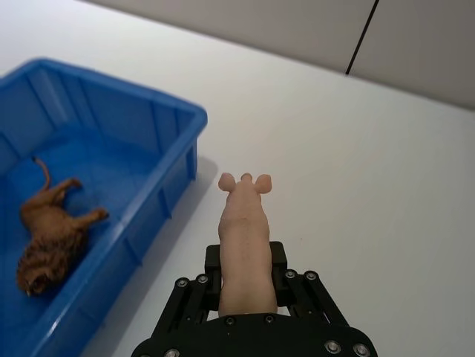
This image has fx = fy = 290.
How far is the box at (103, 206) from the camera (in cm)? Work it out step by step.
Actual size ≈ 20.4 cm
Edge pixels: (103, 74), (103, 320)
Size in the image = 320 − 74 = 246 px
Depth = focal length × actual size ÷ size in the image = 290 × 20.4 ÷ 246 = 24.0 cm
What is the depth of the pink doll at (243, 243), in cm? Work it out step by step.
Actual size ≈ 2.6 cm
Edge pixels: (220, 244), (269, 243)
Size in the image = √((269 − 220)² + (244 − 243)²) = 49 px
Depth = focal length × actual size ÷ size in the image = 290 × 2.6 ÷ 49 = 15.4 cm
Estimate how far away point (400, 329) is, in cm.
22.0
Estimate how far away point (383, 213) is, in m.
0.285
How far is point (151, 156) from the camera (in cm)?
30.0
